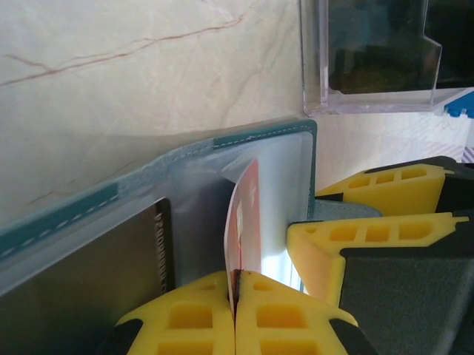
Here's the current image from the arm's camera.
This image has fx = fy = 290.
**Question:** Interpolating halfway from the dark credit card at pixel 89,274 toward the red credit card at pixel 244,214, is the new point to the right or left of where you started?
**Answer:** Right

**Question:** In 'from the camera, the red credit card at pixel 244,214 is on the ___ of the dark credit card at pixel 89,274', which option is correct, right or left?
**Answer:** Right

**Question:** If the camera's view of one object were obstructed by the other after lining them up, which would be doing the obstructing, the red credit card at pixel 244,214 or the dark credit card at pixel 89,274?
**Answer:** The dark credit card

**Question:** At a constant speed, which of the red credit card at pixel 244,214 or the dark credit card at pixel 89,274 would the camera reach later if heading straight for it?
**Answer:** The red credit card

